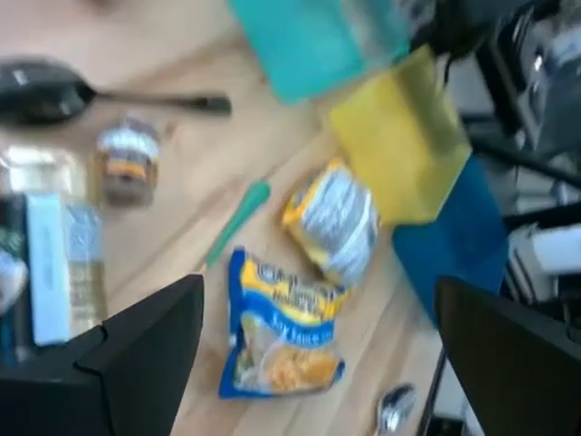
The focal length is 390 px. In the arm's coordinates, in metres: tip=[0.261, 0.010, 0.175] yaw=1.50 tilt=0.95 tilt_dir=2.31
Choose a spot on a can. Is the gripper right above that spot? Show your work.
Can: pixel (29, 273)
Spot straight below the gripper: (84, 315)
Error right in the image ≈ -0.044 m
Error up in the image ≈ 0.015 m
Image right, in the arm's axes = (cos(yaw), sin(yaw)) = (cos(1.50), sin(1.50)) = (0.071, 0.997)
Image up, in the arm's axes = (-sin(yaw), cos(yaw)) = (-0.997, 0.071)
Move = error right × image right + error up × image up = -0.044 × (0.071, 0.997) + 0.015 × (-0.997, 0.071) = (-0.018, -0.043) m
New position = tip + move = (0.261, 0.010) + (-0.018, -0.043) = (0.243, -0.033) m
Distance to move = √((-0.018)² + (-0.043)²) = 0.047 m
Lined up (within 0.02 m)? 0.047 ≥ 0.02, so no
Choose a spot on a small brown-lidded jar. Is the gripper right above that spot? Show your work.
Small brown-lidded jar: pixel (127, 155)
Spot straight below the gripper: (84, 315)
Error right in the image ≈ 0.000 m
Error up in the image ≈ 0.096 m
Image right, in the arm's axes = (cos(yaw), sin(yaw)) = (cos(1.50), sin(1.50)) = (0.071, 0.997)
Image up, in the arm's axes = (-sin(yaw), cos(yaw)) = (-0.997, 0.071)
Move = error right × image right + error up × image up = 0.000 × (0.071, 0.997) + 0.096 × (-0.997, 0.071) = (-0.096, 0.007) m
New position = tip + move = (0.261, 0.010) + (-0.096, 0.007) = (0.165, 0.017) m
Distance to move = √((-0.096)² + 0.007²) = 0.096 m
Lined up (within 0.02 m)? 0.096 ≥ 0.02, so no
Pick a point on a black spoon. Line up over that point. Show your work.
Black spoon: pixel (29, 92)
Spot straight below the gripper: (84, 315)
Error right in the image ≈ -0.053 m
Error up in the image ≈ 0.131 m
Image right, in the arm's axes = (cos(yaw), sin(yaw)) = (cos(1.50), sin(1.50)) = (0.071, 0.997)
Image up, in the arm's axes = (-sin(yaw), cos(yaw)) = (-0.997, 0.071)
Move = error right × image right + error up × image up = -0.053 × (0.071, 0.997) + 0.131 × (-0.997, 0.071) = (-0.134, -0.044) m
New position = tip + move = (0.261, 0.010) + (-0.134, -0.044) = (0.127, -0.034) m
Distance to move = √((-0.134)² + (-0.044)²) = 0.141 m
Already lined up (within 0.02 m)? 0.141 ≥ 0.02, so no
